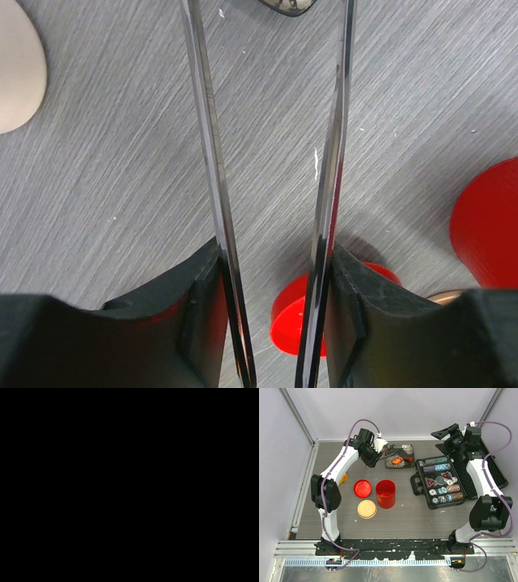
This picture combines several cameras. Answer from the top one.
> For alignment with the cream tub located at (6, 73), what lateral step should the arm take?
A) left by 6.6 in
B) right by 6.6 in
A
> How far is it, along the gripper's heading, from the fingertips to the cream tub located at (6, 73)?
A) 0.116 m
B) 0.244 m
A
